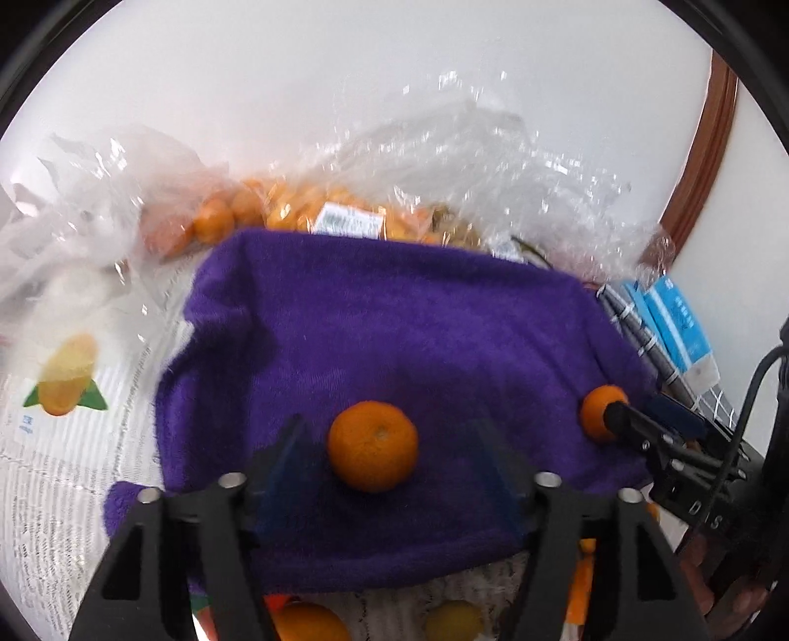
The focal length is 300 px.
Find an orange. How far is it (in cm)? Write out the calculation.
Location: (374, 442)
Endpoints: (327, 446), (418, 446)
Size in the image = 418 − 327 = 91 px
Real size ≈ 3.9 cm
Distance = focal length × real size / size in the image = 300 × 3.9 / 91 = 12.9 cm
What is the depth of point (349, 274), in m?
0.217
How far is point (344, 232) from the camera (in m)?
0.242
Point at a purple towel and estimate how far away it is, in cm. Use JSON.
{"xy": [310, 326], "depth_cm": 18.8}
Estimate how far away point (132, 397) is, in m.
0.126
